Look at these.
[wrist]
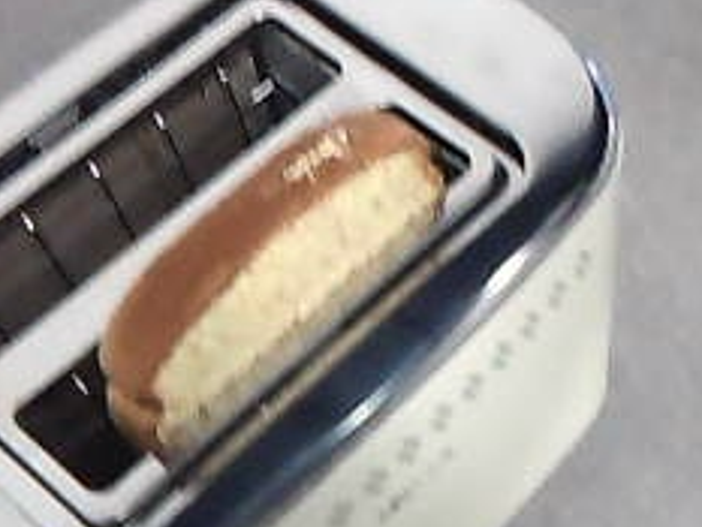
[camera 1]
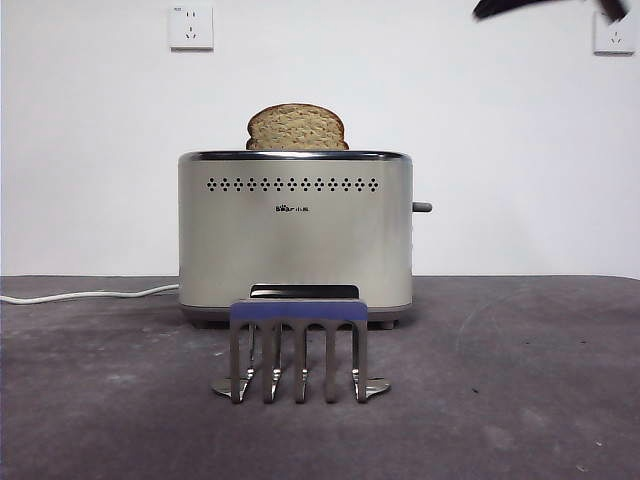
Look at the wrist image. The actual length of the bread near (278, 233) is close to 11 cm.
